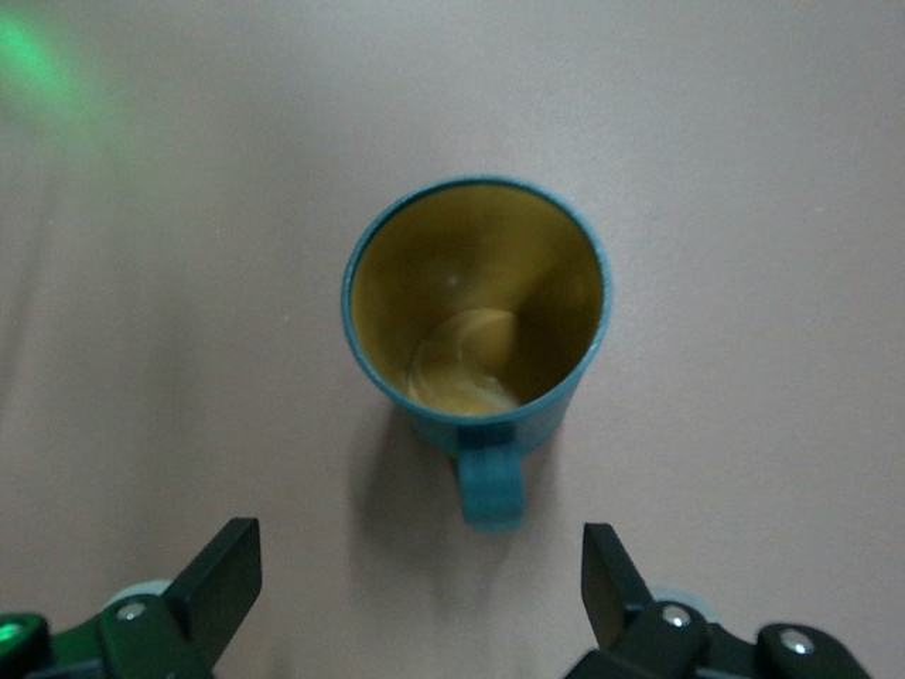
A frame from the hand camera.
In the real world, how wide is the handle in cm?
1.8 cm.
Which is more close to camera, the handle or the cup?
The handle.
